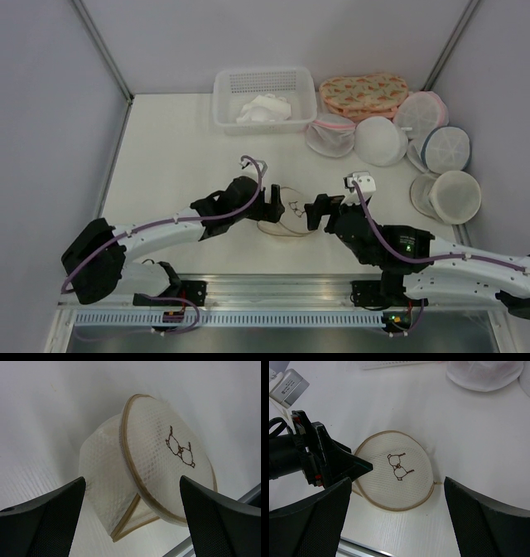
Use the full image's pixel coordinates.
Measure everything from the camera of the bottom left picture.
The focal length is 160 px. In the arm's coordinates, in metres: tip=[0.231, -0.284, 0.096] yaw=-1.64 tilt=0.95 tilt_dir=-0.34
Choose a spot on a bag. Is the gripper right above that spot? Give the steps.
Bag: at (163, 454)
Spot straight below the gripper: (130, 479)
Gap right in the picture ≈ 0.037 m
Gap up in the picture ≈ 0.024 m
Picture right, in the arm's axes = (cos(yaw), sin(yaw)) = (cos(-1.64), sin(-1.64)) = (-0.069, -0.998)
Picture up, in the arm's axes = (-sin(yaw), cos(yaw)) = (0.998, -0.069)
Move = gap right × picture right + gap up × picture up = 0.037 × (-0.069, -0.998) + 0.024 × (0.998, -0.069) = (0.021, -0.039) m
Goal = tip + move = (0.231, -0.284) + (0.021, -0.039) = (0.252, -0.323) m
Length of the move = √(0.021² + (-0.039)²) = 0.044 m
Lined up (within 0.02 m)? 0.044 ≥ 0.02, so no
